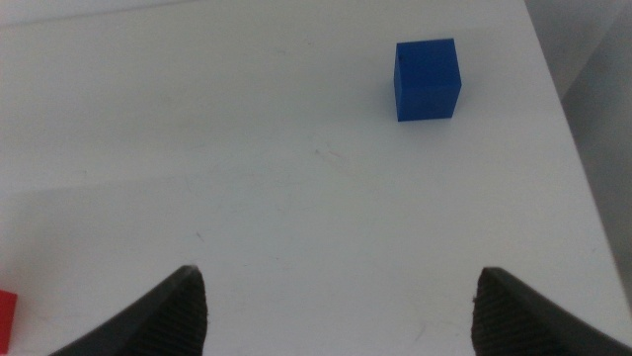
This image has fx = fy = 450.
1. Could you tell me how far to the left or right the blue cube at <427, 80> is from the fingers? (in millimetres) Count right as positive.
89
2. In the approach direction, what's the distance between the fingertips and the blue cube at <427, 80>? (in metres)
0.29
